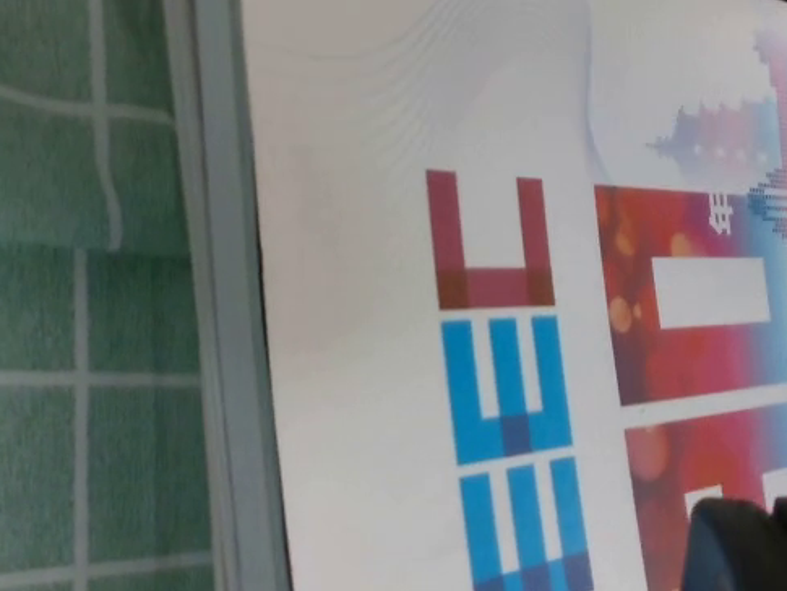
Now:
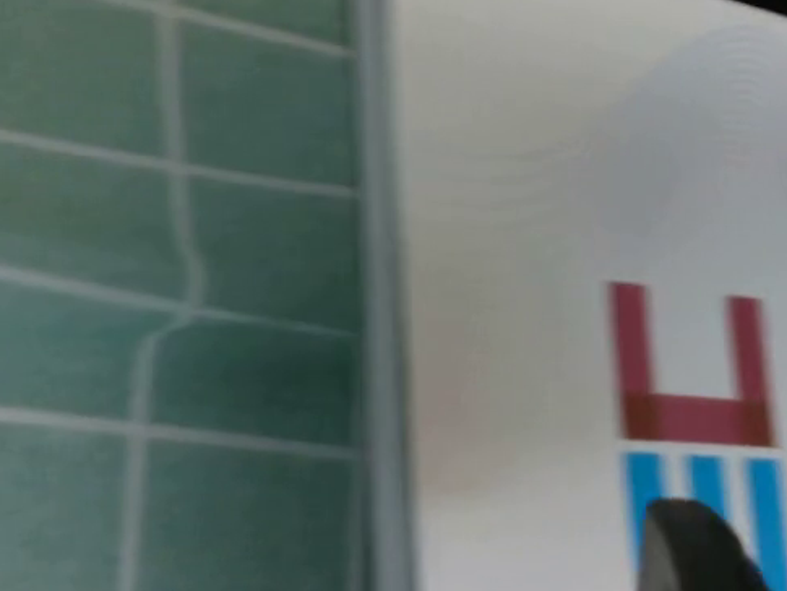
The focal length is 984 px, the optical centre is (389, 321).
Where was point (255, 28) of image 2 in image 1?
out of view
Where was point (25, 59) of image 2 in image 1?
out of view
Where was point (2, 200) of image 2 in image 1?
out of view
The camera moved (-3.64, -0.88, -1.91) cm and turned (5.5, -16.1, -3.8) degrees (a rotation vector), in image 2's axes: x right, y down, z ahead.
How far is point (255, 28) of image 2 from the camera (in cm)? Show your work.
Match in image 1: out of view, so can't triangulate
Depth ≈ 24.3 cm
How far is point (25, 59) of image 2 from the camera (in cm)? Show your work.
Match in image 1: out of view, so can't triangulate
Depth ≈ 21.9 cm
